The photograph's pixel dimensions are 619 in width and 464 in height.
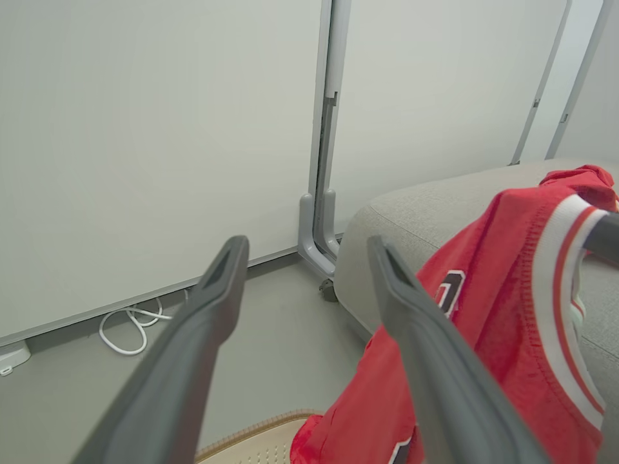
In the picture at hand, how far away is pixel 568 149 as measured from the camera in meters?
1.227

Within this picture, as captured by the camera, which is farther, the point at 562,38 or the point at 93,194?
the point at 562,38

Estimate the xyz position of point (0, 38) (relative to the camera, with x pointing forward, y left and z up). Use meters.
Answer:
(0.417, 0.433, 0.271)

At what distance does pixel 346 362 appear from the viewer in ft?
2.234

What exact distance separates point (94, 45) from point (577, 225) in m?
0.642

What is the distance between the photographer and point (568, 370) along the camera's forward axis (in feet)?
0.472

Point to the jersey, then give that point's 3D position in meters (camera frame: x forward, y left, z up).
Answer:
(506, 303), at (0.156, -0.101, -0.036)

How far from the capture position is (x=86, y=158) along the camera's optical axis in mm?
543

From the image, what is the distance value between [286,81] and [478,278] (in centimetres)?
64.0

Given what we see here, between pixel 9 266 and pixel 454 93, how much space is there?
1210mm

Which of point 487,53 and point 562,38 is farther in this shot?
point 562,38

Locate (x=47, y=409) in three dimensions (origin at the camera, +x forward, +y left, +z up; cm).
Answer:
(55.9, 46.9, -31.9)

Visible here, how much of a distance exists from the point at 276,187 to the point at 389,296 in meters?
0.731

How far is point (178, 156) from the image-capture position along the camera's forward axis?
62.7 centimetres

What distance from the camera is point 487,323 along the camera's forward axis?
6.41 inches

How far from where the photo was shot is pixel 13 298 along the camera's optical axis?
0.576m

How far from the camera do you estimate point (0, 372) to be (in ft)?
1.989
